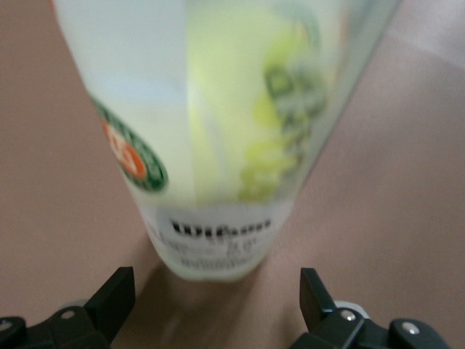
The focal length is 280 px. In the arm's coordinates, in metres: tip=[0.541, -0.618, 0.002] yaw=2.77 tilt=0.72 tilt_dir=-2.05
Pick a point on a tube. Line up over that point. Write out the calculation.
Tube: at (218, 130)
Spot straight below the gripper: (217, 284)
Error right in the image ≈ -0.003 m
Error up in the image ≈ 0.004 m
Image right, in the arm's axes = (cos(yaw), sin(yaw)) = (cos(2.77), sin(2.77)) = (-0.932, 0.363)
Image up, in the arm's axes = (-sin(yaw), cos(yaw)) = (-0.363, -0.932)
Move = error right × image right + error up × image up = -0.003 × (-0.932, 0.363) + 0.004 × (-0.363, -0.932) = (0.001, -0.005) m
Target = tip + move = (0.541, -0.618) + (0.001, -0.005) = (0.542, -0.623) m
Length of the move = √(0.001² + (-0.005)²) = 0.005 m
Already lined up (within 0.02 m)? 0.005 < 0.02, so yes
